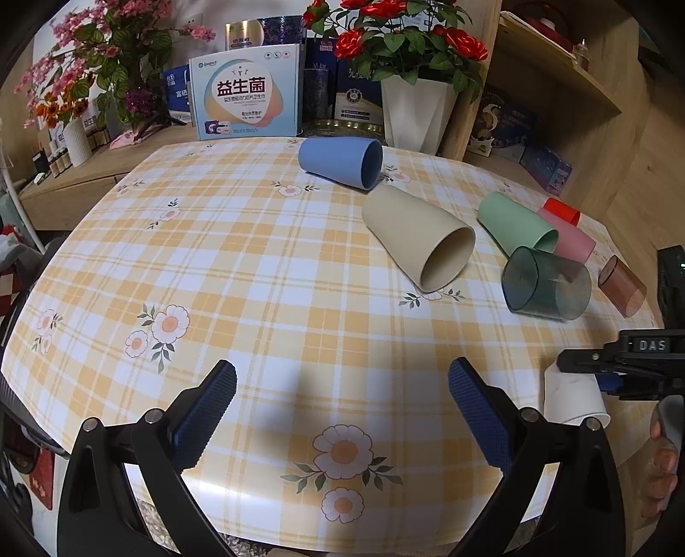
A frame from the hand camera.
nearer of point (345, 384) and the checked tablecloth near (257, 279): point (345, 384)
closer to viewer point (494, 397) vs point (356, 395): point (494, 397)
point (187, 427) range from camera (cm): 6.3
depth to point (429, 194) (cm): 36.3
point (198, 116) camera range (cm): 48.8
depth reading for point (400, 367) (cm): 18.8
